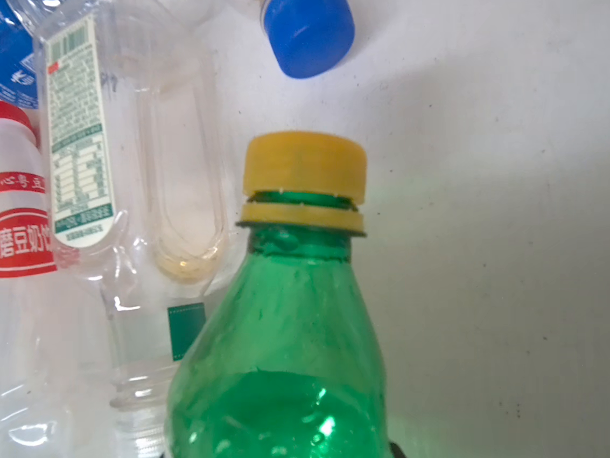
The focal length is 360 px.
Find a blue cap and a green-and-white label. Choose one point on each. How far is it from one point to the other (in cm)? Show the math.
Blue cap: pixel (308, 18), depth ~ 12.5 cm
Green-and-white label: pixel (82, 184), depth ~ 13.4 cm
Difference across the image ~ 9.8 cm
Depth difference = 13.4 - 12.5 = 0.9 cm
Total distance = sqrt(difference across the image**2 + depth difference**2) = sqrt(9.8**2 + 0.9**2) = 9.8 cm
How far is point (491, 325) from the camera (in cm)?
12.7
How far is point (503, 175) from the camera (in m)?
0.13
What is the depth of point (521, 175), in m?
0.12
